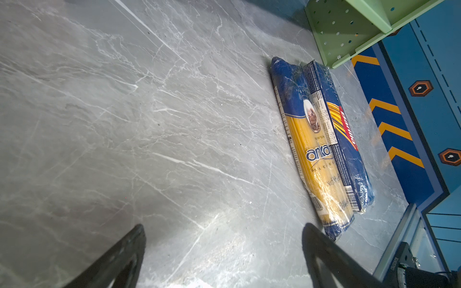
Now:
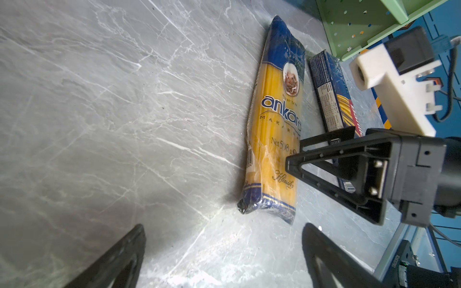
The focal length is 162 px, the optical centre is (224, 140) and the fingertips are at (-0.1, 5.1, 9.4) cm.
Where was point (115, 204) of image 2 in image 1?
[114, 217]
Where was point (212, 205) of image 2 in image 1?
[207, 214]
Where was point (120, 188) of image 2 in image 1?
[119, 202]
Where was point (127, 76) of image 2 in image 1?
[125, 97]
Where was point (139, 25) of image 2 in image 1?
[136, 49]
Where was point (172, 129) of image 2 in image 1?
[167, 143]
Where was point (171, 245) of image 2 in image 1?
[167, 254]
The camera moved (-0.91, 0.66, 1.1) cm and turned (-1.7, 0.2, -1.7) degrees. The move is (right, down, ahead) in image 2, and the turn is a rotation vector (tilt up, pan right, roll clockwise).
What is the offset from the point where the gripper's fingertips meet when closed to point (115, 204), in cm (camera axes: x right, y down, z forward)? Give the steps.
Match in image 1: (114, 217)
Lens distortion: small
Corrected for the turn = (114, 217) rotated by (1.7, -0.2, 1.7) degrees = (112, 208)
Shift in y = 208 - 204 = 4 px, too small to triangulate
Depth ~ 12.1 cm
Right of the camera ~ -8.2 cm
Down from the camera ~ 4.5 cm
Offset = (right, down, depth) - fingertips = (-8.2, 4.5, 12.1) - (-0.1, 5.1, 9.4) = (-8.1, -0.6, 2.7) cm
Between the fingers? no
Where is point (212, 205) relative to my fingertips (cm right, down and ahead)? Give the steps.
Match in image 1: (207, 214)
Lens distortion: small
Corrected for the turn = (207, 214) rotated by (1.7, -0.2, 1.7) degrees = (205, 208)
Shift in x = 205 - 212 = -7 px, too small to triangulate
Depth ~ 16.1 cm
Right of the camera ~ -1.2 cm
Down from the camera ~ 6.0 cm
Offset = (right, down, depth) - fingertips = (-1.2, 6.0, 16.1) - (-0.1, 5.1, 9.4) = (-1.1, 0.9, 6.7) cm
Between the fingers? no
